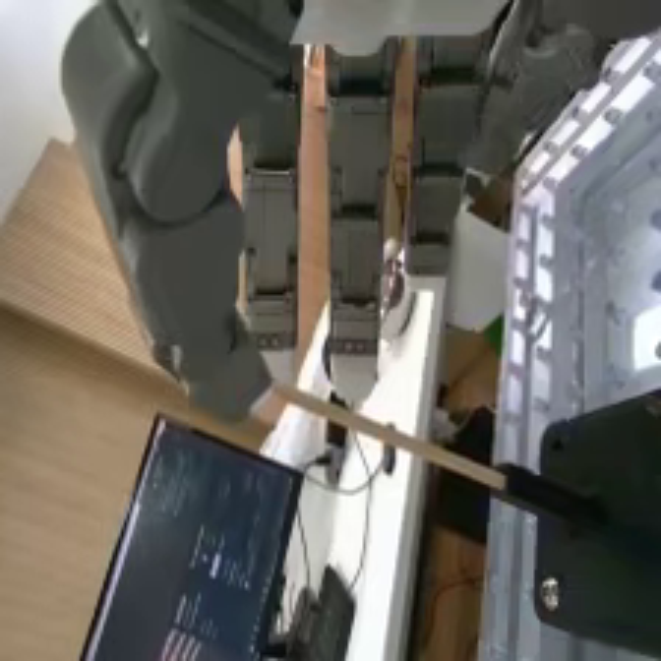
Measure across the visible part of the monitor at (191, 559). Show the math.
Physical size: about 32.4 cm
Edges: (122, 537), (279, 587)
Size in pixels = sqrt((279 - 122)^2 + (587 - 537)^2) = 165 px
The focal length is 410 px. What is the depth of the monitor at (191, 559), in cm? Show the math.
Distance = focal length * physical size / size in pixels = 410 * 32.4 / 165 = 80.5 cm
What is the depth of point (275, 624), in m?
1.03
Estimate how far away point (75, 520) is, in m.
2.22
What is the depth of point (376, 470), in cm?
66.4
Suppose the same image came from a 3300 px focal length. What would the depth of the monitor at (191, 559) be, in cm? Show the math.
Distance = focal length * physical size / size in pixels = 3300 * 32.4 / 165 = 648.0 cm
